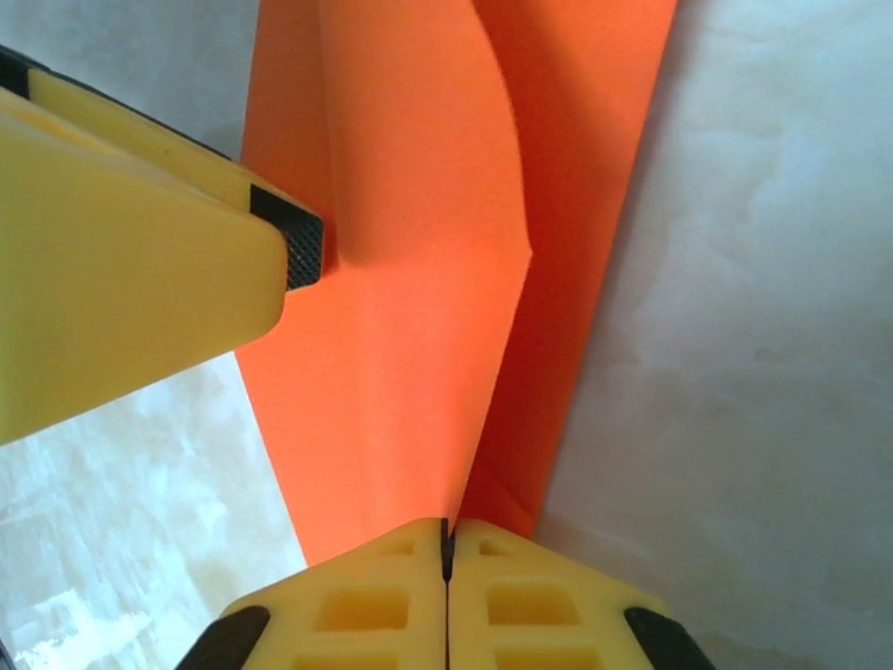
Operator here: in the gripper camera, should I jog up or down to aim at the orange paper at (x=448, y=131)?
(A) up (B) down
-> A
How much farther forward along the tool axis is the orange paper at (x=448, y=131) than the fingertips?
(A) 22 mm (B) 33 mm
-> B
